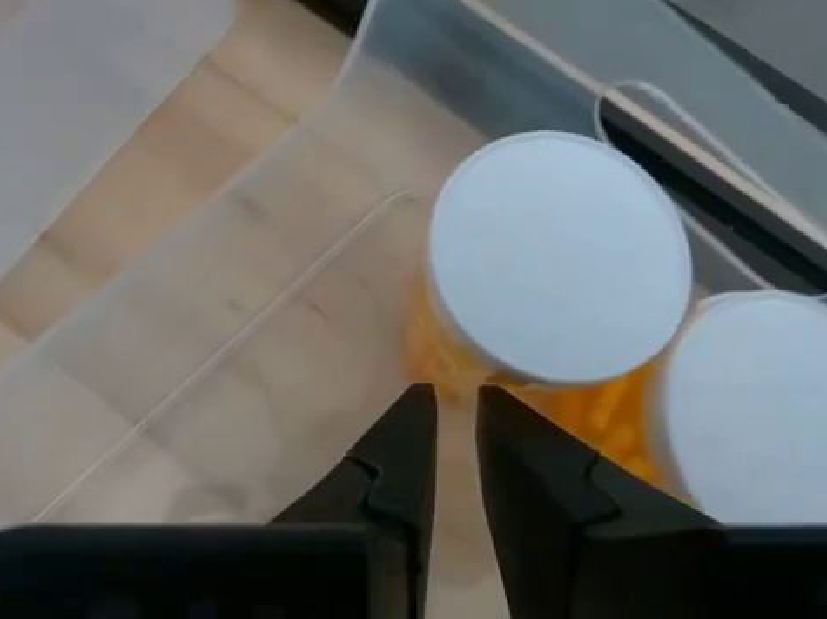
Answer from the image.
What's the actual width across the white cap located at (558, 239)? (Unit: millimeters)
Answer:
45 mm
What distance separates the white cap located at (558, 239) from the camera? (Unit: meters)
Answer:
0.094 m
